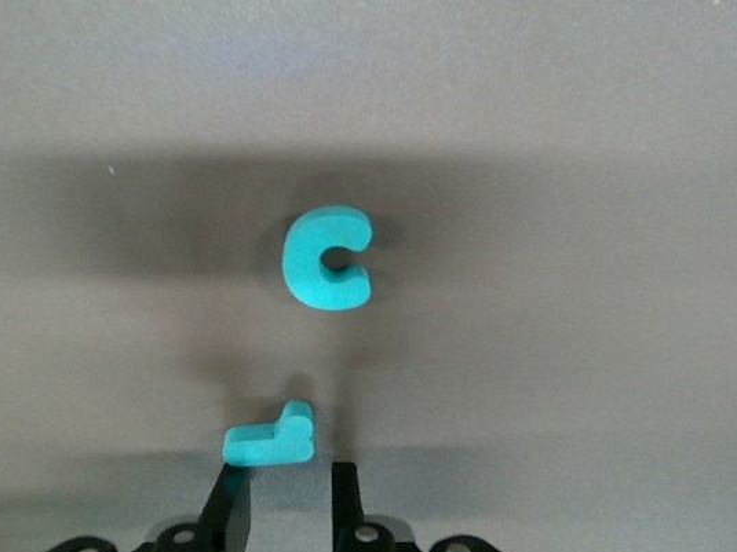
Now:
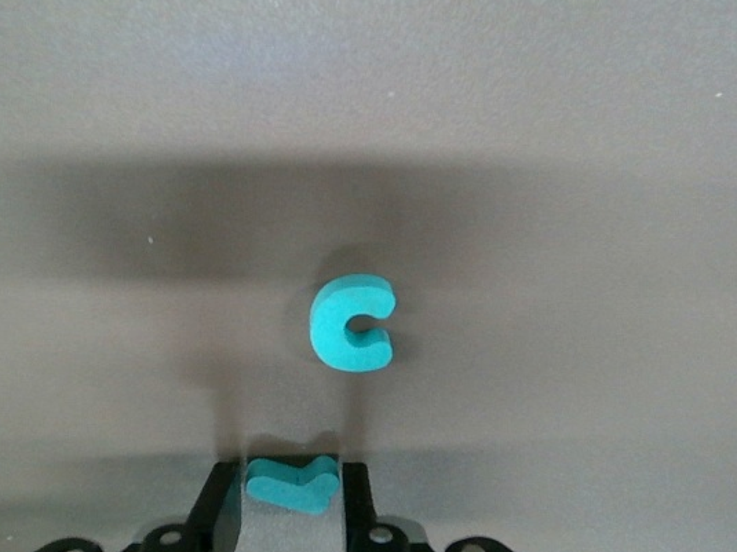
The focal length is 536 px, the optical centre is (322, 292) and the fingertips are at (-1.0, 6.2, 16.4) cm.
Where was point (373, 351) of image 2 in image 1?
[351, 286]
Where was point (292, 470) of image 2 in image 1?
[268, 426]
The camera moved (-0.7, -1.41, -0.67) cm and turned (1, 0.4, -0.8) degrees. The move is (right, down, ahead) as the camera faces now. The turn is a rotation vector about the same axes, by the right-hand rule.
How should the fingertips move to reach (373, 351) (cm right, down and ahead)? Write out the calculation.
Same point in image 1: (351, 286)
Lens distortion: small
Corrected for the turn = (351, 286) rotated by (-1, -0.4, 0.8) degrees = (347, 296)
Shift in y = 296 − 351 = -55 px
Pixels from centre = 296 − 292 = 4 px
Depth = (focal length × move down − pixels from centre × move ahead) / shift = (536 × (-1.41) − 4 × (-0.67)) / (-55) = (-755.76 − (-2.68)) / (-55) = -753.08 / (-55) = 13.7 cm
Right of the camera = (x − centre x) × depth / focal length = (373 − 322) × 13.7 / 536 = 1.3 cm
Down from the camera = (y − centre y) × depth / focal length = (351 − 292) × 13.7 / 536 = 1.5 cm
From the fingertips = (right, down, depth) − fingertips = (1.3, 1.5, 13.7) − (-1.0, 6.2, 16.4) = (2.3, -4.7, -2.7) cm
Is that point where the fingertips would close? no
